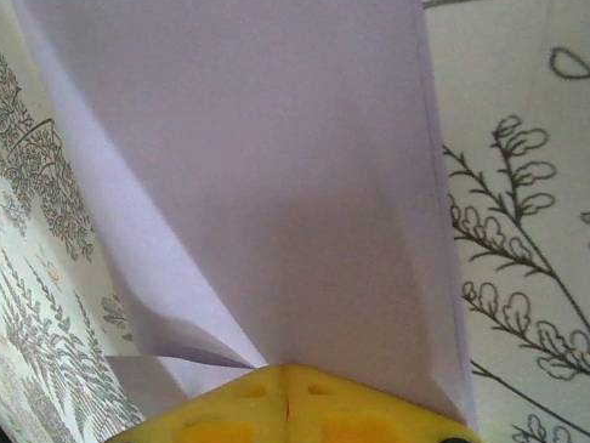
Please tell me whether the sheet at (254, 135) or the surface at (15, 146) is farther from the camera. the surface at (15, 146)
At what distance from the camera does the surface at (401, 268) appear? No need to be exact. 66 millimetres
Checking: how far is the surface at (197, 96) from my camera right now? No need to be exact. 81 millimetres
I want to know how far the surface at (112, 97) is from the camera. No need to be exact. 99 millimetres
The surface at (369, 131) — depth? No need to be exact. 61 millimetres
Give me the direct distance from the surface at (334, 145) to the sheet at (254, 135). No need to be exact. 16 millimetres
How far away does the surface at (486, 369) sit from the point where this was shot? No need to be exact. 64 millimetres
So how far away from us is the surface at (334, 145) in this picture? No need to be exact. 66 millimetres
